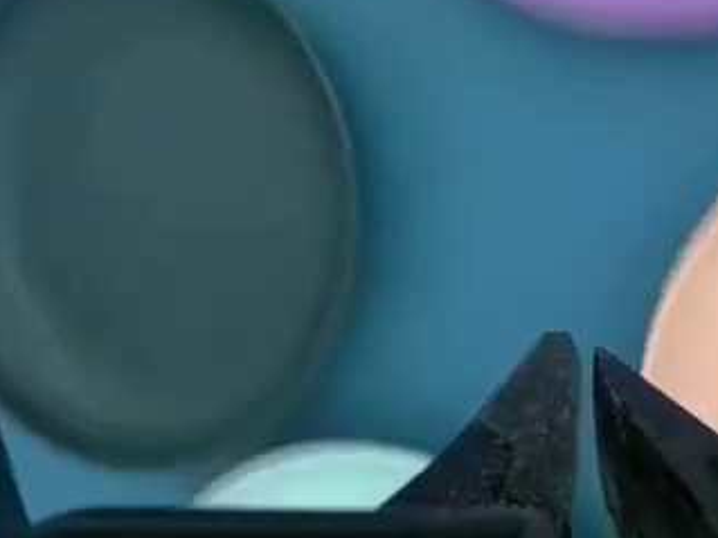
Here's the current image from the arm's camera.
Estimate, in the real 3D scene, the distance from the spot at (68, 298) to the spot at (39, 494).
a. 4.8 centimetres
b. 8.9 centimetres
b
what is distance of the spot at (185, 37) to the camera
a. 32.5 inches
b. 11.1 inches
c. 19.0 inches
b
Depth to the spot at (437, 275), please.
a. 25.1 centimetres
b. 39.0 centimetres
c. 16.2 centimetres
a
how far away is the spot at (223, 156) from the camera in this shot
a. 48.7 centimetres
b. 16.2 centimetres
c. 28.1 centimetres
c
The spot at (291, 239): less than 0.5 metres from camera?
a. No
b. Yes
b
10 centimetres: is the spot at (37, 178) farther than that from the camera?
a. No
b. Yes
b
